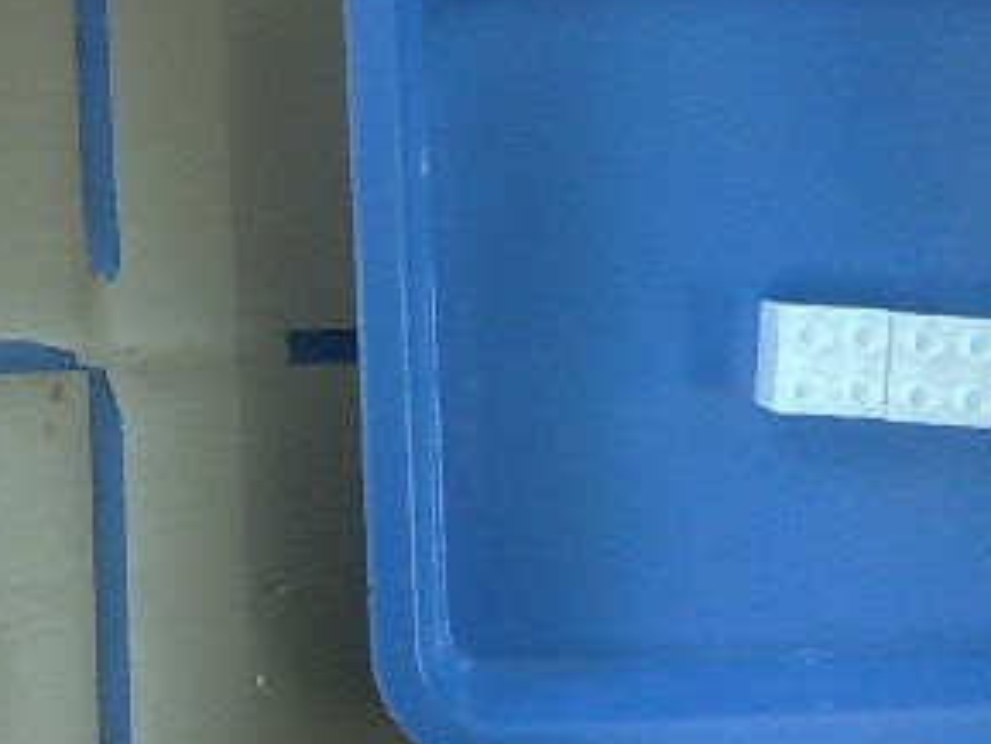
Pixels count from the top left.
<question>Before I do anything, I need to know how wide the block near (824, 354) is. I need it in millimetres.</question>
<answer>37 mm.</answer>
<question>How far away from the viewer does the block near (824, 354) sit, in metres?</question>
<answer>0.465 m.</answer>
